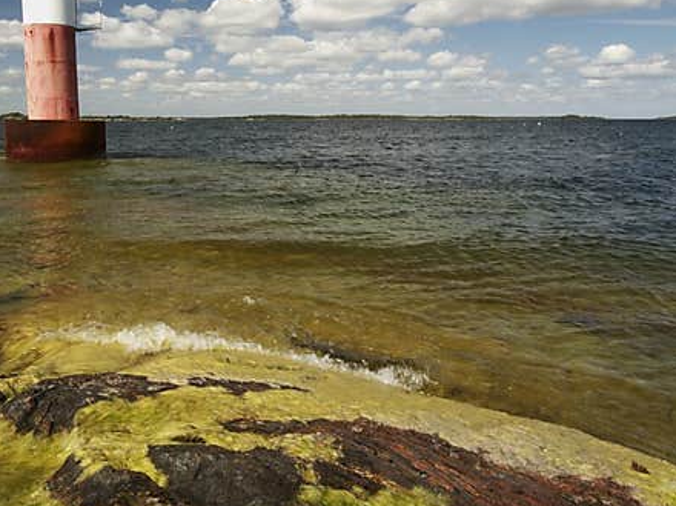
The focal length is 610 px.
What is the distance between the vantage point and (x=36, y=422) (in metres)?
5.53

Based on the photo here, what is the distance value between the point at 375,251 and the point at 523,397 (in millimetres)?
8768

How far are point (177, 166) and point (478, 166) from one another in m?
23.9

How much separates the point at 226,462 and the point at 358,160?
174 ft

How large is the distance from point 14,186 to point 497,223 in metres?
20.8

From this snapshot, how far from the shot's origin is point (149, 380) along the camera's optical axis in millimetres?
6508

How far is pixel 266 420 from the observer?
578 cm

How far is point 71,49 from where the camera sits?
102 ft

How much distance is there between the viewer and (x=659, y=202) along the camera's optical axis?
31.6 m

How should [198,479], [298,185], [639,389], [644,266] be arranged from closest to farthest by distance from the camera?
[198,479] < [639,389] < [644,266] < [298,185]

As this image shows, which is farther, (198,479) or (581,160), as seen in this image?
(581,160)

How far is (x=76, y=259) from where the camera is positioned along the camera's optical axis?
46.2 feet

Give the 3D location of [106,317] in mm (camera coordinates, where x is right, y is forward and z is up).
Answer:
(-3984, 10001, -1111)

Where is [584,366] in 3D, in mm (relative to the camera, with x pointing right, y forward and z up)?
(3538, 9840, -1693)

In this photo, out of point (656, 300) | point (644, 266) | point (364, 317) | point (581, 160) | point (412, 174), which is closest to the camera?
point (364, 317)

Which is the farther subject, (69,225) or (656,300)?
(69,225)

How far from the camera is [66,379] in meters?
6.43

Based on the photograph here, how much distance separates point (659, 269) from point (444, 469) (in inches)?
528

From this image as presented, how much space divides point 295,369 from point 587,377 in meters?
4.23

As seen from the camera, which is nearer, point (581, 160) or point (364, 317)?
point (364, 317)

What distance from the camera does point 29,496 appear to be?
453cm

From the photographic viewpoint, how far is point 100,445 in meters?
4.98

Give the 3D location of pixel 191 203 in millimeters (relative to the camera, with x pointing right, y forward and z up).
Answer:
(-6082, 24520, 2014)
